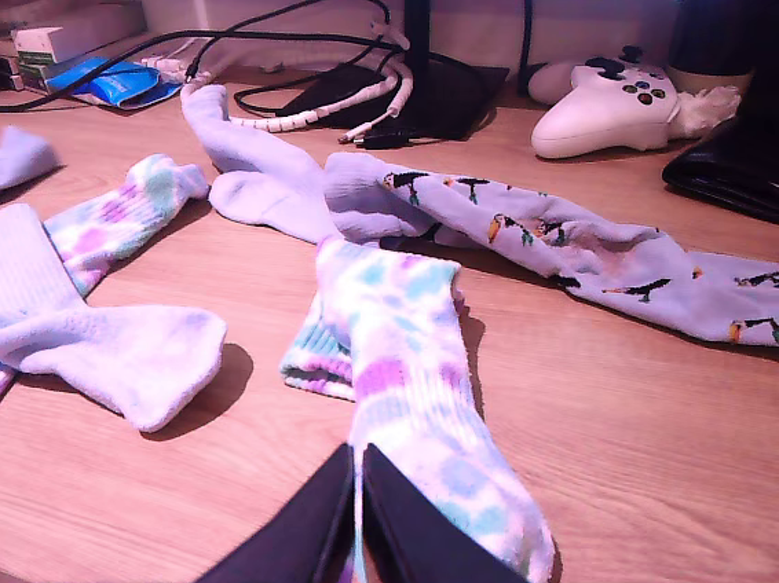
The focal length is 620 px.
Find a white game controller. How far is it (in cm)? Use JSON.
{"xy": [618, 105], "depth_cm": 45.9}
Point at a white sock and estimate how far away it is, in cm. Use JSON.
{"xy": [13, 307], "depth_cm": 33.8}
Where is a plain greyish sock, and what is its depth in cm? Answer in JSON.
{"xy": [270, 184], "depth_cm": 44.3}
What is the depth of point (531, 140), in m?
0.480
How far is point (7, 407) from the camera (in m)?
0.296
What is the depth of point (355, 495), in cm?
11.4
